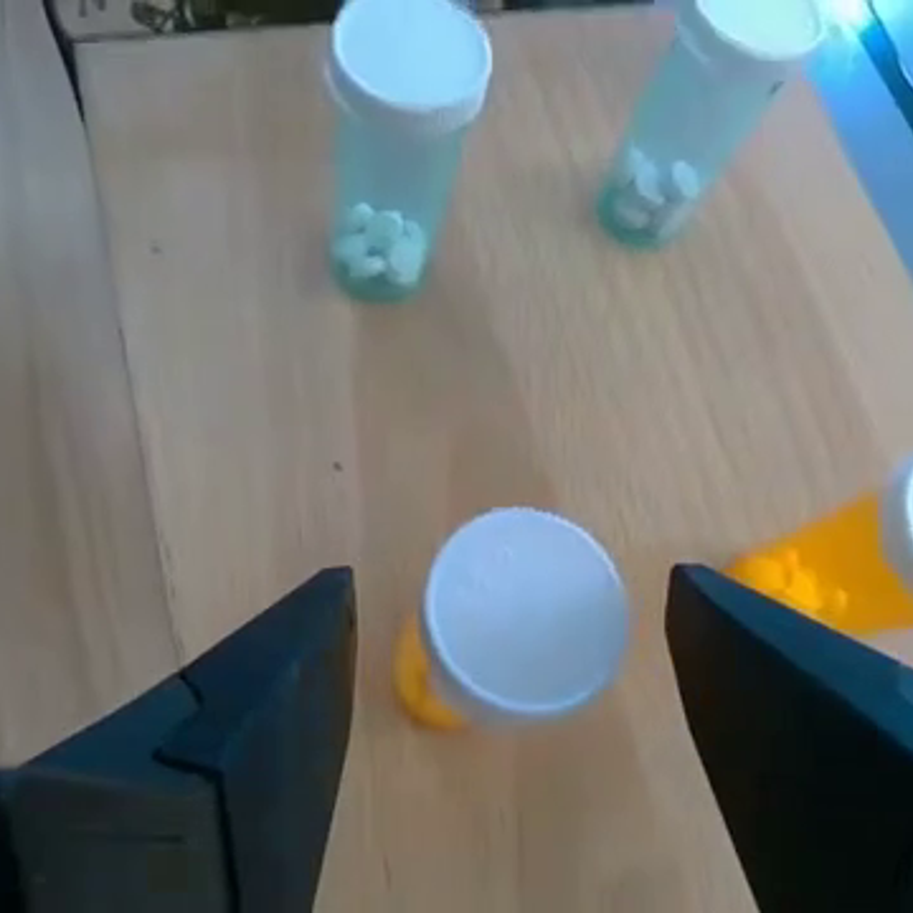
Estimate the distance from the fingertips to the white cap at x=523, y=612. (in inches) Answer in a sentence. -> Measured at the fingertips, my distance to the white cap at x=523, y=612 is 0.3 in.
